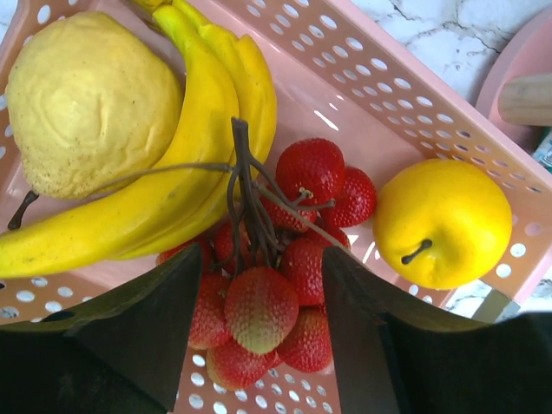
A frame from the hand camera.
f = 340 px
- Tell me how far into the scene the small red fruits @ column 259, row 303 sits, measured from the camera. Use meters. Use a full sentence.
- In this image, the depth of the small red fruits @ column 259, row 303 is roughly 0.153 meters.
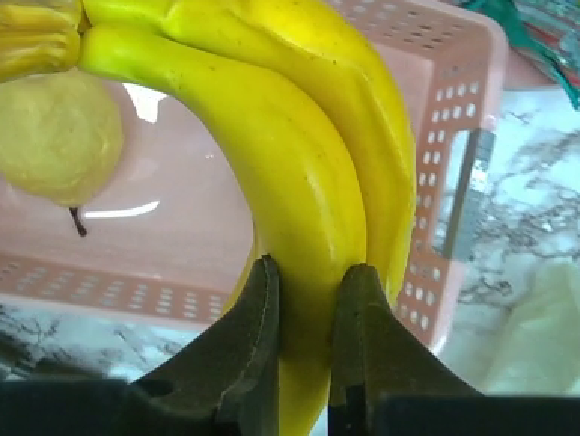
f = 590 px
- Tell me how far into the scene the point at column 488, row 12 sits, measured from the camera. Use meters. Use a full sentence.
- In this image, the depth of the point at column 488, row 12 is roughly 0.369 meters.
